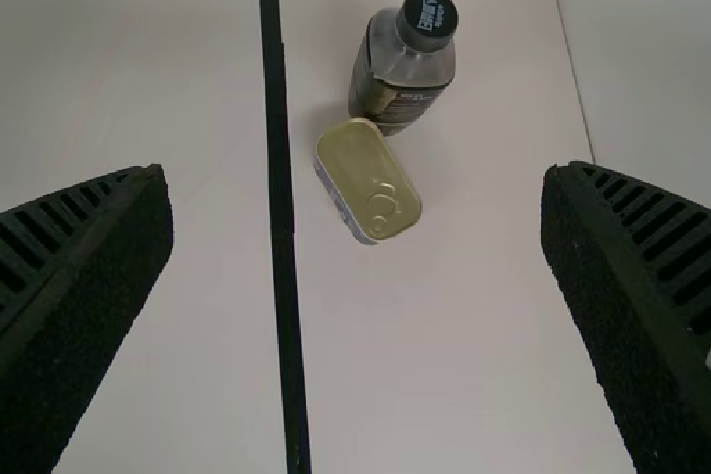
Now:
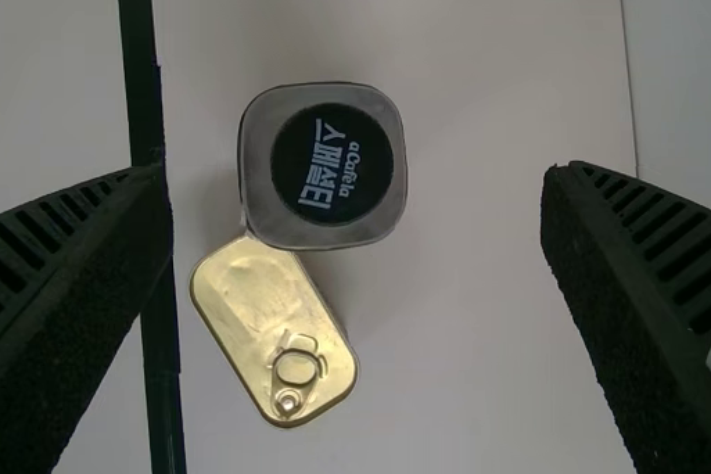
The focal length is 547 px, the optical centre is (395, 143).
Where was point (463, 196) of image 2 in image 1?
[475, 130]
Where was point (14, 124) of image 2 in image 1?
[195, 72]
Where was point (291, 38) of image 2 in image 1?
[363, 33]
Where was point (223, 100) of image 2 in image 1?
[323, 65]
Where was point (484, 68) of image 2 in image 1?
[481, 56]
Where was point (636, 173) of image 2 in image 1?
[585, 123]
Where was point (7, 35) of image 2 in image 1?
[193, 23]
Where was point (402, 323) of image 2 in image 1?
[441, 209]
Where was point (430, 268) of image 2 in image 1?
[457, 174]
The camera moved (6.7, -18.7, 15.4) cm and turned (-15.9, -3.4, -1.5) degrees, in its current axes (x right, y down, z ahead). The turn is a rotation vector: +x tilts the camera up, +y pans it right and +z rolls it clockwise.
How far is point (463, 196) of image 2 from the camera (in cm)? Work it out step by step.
Match in image 1: (475, 130)
Lens distortion: small
Without the rotation = (475, 130) rotated by (15.9, 3.4, 1.5) degrees = (516, -25)
Parallax in y = -25 − 196 = -221 px
Pixels from centre = -25 − 143 = -168 px
Depth = (focal length × move down − pixels from centre × move ahead) / parallax = (547 × (-18.7) − (-168) × 15.4) / (-221) = (-10228.9 − (-2587.2)) / (-221) = -7641.7 / (-221) = 34.6 cm
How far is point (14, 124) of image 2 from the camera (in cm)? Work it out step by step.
Match in image 1: (195, 72)
Lens distortion: small
Without the rotation = (195, 72) rotated by (15.9, 3.4, 1.5) degrees = (221, -95)
Parallax in y = -95 − 124 = -219 px
Pixels from centre = -95 − 143 = -238 px
Depth = (focal length × move down − pixels from centre × move ahead) / parallax = (547 × (-18.7) − (-238) × 15.4) / (-219) = (-10228.9 − (-3665.2)) / (-219) = -6563.7 / (-219) = 30.0 cm
